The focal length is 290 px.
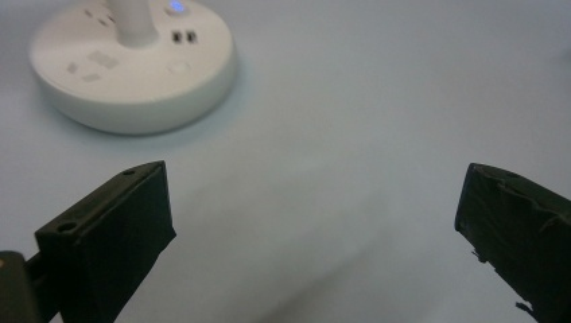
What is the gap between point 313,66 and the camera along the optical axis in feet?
0.77

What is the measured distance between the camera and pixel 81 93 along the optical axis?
0.494 ft

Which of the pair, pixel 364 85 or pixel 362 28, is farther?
pixel 362 28

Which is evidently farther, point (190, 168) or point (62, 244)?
point (190, 168)

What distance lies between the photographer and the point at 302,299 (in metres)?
0.14

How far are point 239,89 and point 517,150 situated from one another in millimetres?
205

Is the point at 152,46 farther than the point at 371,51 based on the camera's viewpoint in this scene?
No

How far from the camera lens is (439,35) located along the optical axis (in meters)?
0.29

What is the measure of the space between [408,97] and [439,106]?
0.97 inches

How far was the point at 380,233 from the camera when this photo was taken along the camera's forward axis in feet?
0.52

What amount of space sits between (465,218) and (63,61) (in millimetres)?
205

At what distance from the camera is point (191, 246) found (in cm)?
14.3

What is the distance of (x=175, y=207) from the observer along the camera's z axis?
0.15 meters

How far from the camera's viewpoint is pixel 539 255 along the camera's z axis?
2.48 inches

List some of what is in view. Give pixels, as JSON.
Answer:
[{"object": "small blue light", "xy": [177, 6]}]

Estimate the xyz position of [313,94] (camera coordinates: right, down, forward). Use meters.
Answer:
(0.020, -0.049, 0.215)

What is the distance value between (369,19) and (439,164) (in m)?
0.17

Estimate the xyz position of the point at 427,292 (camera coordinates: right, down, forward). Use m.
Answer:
(0.071, 0.065, 0.145)
